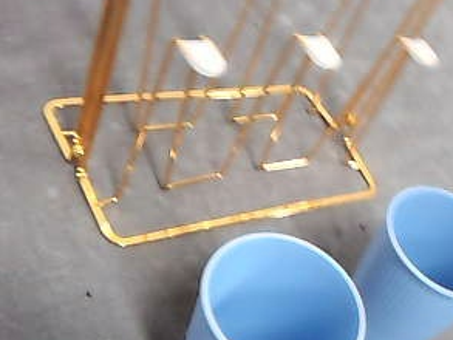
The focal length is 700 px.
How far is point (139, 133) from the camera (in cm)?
48.6
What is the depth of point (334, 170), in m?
0.566
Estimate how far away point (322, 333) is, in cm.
37.7
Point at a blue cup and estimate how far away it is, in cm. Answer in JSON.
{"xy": [438, 260], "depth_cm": 46.7}
